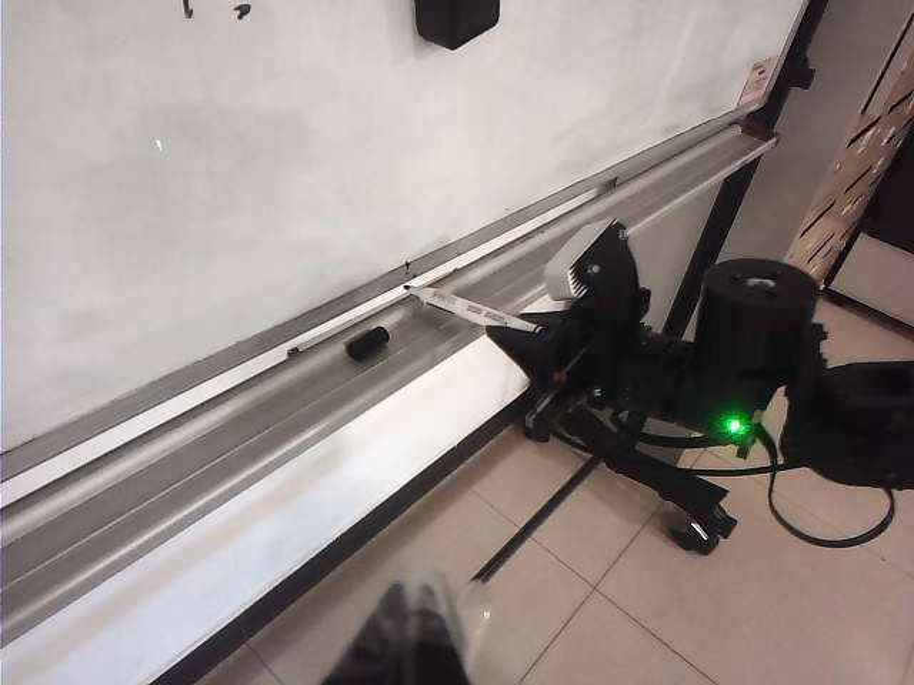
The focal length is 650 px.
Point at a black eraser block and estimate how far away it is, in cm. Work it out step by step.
Position in the image: (446, 22)
Endpoints: (417, 24), (494, 24)
Size in the image = 494 - 417 = 77 px
Real size ≈ 4.9 cm
Distance = focal length × real size / size in the image = 650 × 4.9 / 77 = 41.4 cm
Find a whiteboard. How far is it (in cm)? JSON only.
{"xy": [214, 171], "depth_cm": 34.3}
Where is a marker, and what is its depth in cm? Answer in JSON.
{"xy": [461, 307], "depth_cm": 52.1}
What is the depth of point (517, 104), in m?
0.53
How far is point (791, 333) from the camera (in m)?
0.36
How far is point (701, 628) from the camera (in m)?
1.40
